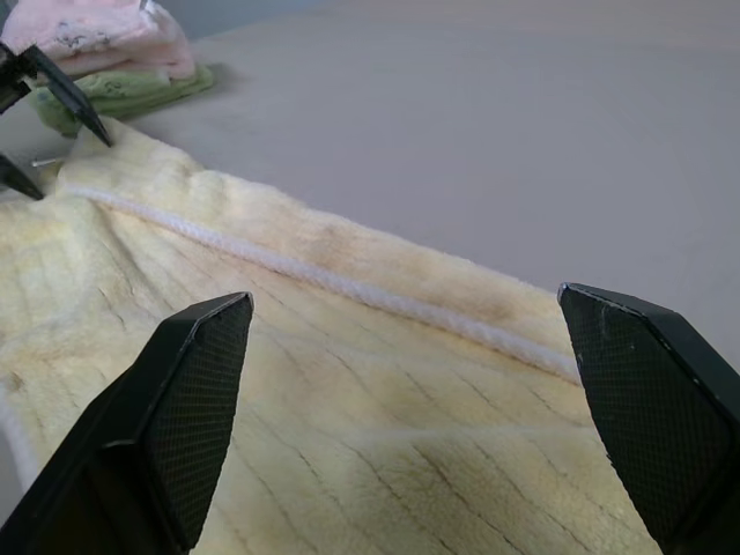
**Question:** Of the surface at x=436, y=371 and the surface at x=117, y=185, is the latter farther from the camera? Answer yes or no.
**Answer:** yes

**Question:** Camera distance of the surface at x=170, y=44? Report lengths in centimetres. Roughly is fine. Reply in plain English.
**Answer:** Looks like 46 cm.

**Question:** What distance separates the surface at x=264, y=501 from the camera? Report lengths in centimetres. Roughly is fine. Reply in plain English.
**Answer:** Close to 14 cm.

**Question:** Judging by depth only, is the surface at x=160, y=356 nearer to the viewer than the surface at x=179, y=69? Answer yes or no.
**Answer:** yes

